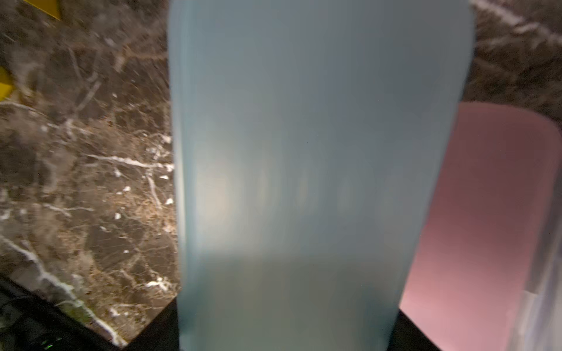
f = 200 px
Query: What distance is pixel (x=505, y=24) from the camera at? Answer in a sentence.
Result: The depth at pixel (x=505, y=24) is 0.126 metres.
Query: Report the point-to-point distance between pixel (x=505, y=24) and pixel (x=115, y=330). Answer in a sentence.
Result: Between pixel (x=505, y=24) and pixel (x=115, y=330), the distance is 0.419 metres.
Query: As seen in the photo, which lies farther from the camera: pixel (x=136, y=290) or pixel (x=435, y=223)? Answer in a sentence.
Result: When pixel (x=136, y=290) and pixel (x=435, y=223) are compared by camera distance, the farther is pixel (x=136, y=290).
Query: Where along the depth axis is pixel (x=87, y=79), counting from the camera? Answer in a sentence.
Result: Measured from the camera, pixel (x=87, y=79) is 0.218 metres away.
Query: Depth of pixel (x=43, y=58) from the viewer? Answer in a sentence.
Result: The distance between the lens and pixel (x=43, y=58) is 0.234 metres.
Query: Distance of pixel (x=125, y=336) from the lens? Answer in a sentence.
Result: Looking through the camera, pixel (x=125, y=336) is about 0.214 metres away.
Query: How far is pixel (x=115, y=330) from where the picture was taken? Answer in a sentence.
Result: Pixel (x=115, y=330) lies at roughly 0.217 metres from the camera.
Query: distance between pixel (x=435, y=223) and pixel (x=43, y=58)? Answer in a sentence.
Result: Taking depth into account, pixel (x=435, y=223) and pixel (x=43, y=58) are 0.433 metres apart.
